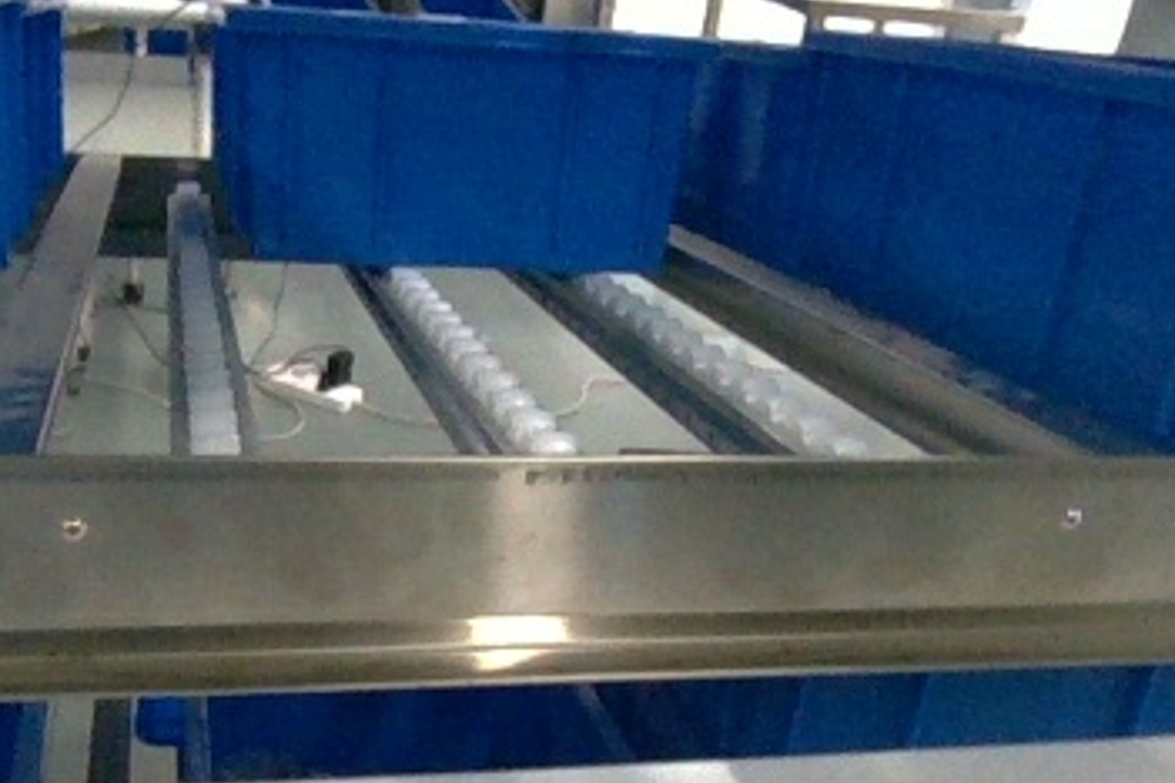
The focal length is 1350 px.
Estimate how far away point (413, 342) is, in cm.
83.2
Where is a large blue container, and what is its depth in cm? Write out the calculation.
Location: (379, 138)
Endpoints: (219, 129), (676, 161)
Apparent size = √((676 − 219)² + (161 − 129)²) = 458 px
True size ≈ 32.5 cm
Distance from the camera = focal length × true size / apparent size = 1350 × 32.5 / 458 = 95.8 cm
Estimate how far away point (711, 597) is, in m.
0.554
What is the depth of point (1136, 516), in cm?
57.6
